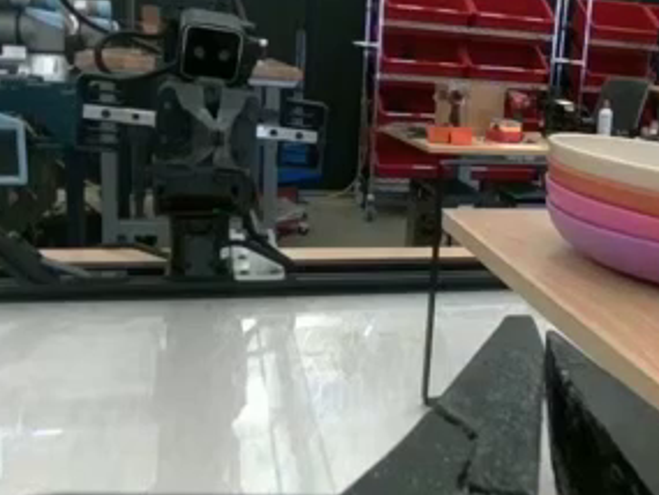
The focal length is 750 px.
point-to-point distance the spot at [322, 290]–the spot at [563, 283] (m):
0.426
point-to-point distance the spot at [588, 324]–the spot at [241, 42] (m):
0.400
point-to-point distance the spot at [169, 419]–the spot at [253, 61] (m):
0.281
closest between the spot at [241, 42] and the spot at [505, 105]:
spot at [241, 42]
the spot at [169, 419] depth (from camera) (m):
0.519
depth reading for the spot at [588, 324] (m):
0.296
farther from viewpoint the spot at [253, 61] vs the spot at [563, 283]:
spot at [253, 61]
camera range to the spot at [322, 290] (m):
0.761
